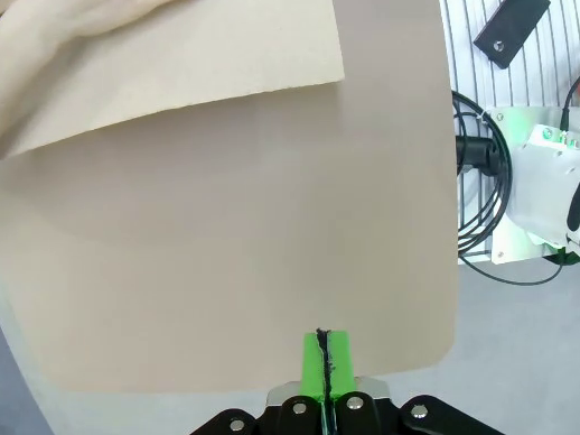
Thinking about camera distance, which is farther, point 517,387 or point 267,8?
point 517,387

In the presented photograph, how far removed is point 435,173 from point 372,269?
0.127 m

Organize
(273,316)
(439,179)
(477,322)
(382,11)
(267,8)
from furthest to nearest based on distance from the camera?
(477,322) → (273,316) → (439,179) → (382,11) → (267,8)

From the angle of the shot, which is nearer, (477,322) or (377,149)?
(377,149)

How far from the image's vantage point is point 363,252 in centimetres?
43.8

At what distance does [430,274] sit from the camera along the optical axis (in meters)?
0.443

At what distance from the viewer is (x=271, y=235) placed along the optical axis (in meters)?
0.435

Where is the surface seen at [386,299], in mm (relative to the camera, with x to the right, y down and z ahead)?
(112, 95, 453)

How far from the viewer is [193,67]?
280mm

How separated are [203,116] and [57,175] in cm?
19.2

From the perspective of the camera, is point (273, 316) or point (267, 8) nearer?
point (267, 8)

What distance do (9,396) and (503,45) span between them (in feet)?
7.958

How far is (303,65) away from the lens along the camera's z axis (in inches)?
10.89

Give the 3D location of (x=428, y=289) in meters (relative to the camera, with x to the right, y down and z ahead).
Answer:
(0.161, 0.083, 0.449)

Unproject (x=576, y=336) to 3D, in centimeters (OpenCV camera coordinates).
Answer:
(120.1, 48.2, 134.5)

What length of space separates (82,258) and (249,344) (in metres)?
0.231

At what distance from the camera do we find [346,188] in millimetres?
420

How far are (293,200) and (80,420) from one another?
188.4 cm

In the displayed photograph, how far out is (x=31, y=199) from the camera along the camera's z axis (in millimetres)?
430

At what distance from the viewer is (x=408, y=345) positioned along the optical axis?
18.51 inches

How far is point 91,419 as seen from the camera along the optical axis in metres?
1.622

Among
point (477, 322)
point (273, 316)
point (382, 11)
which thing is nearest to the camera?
point (382, 11)

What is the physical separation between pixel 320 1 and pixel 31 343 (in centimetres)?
56.8
